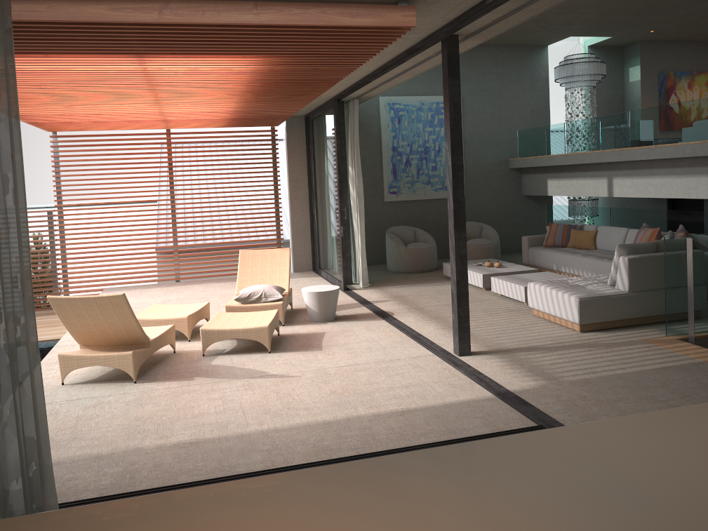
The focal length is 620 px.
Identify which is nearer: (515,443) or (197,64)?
(515,443)

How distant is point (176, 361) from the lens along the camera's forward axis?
245 inches

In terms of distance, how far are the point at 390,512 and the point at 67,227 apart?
18.1 m

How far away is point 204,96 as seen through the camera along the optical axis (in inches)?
284

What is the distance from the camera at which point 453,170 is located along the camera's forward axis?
221 inches

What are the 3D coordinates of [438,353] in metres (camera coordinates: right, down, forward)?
(0.80, 0.83, 5.95)

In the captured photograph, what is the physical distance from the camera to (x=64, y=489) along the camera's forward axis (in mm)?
3694

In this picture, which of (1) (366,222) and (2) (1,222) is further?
(1) (366,222)

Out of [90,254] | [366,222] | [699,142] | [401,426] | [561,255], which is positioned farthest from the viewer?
[90,254]

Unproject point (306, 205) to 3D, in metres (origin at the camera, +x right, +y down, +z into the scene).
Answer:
(-0.90, -1.14, 11.77)

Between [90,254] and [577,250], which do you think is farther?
[90,254]

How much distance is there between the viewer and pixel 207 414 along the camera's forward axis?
187 inches

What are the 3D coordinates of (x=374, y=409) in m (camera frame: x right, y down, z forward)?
(0.15, 1.06, 4.69)

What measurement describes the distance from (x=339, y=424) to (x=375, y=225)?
7958 mm

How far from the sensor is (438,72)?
1211 centimetres

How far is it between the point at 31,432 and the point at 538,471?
105 inches

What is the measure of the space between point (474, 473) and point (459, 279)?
416cm

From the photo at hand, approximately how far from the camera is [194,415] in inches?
187

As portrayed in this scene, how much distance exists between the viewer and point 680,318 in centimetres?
620

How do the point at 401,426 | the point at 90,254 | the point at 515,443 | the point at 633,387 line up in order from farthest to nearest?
the point at 90,254, the point at 633,387, the point at 401,426, the point at 515,443

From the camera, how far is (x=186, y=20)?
3.93 meters

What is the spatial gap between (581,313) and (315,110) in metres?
6.01

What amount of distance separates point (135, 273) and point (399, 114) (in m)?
5.78
